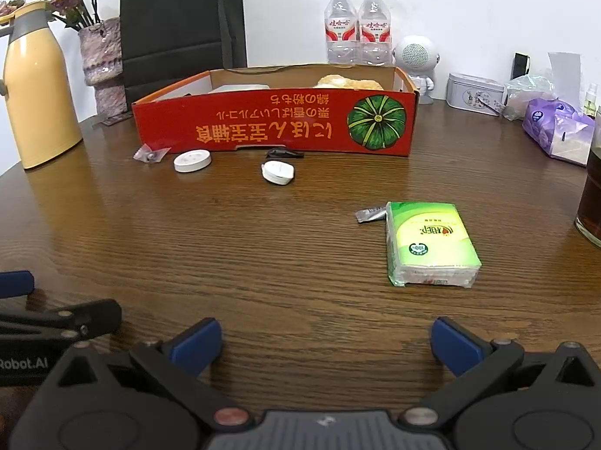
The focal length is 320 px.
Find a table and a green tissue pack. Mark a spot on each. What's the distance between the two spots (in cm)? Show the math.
Table: pixel (283, 280), depth ≈ 18.6 cm
Green tissue pack: pixel (429, 243), depth ≈ 18.1 cm
Gap in the image plane ≈ 8.7 cm
Depth gap = 18.6 − 18.1 = 0.5 cm
Straight-line distance = √(gap in the image plane² + depth gap²) = √(8.7² + 0.5²) = 8.7 cm
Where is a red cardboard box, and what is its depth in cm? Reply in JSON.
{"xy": [275, 124], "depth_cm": 31.6}
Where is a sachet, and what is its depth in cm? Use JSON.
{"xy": [370, 215], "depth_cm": 23.4}
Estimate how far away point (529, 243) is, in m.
0.215
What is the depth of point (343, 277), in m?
0.189
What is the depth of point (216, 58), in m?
0.492
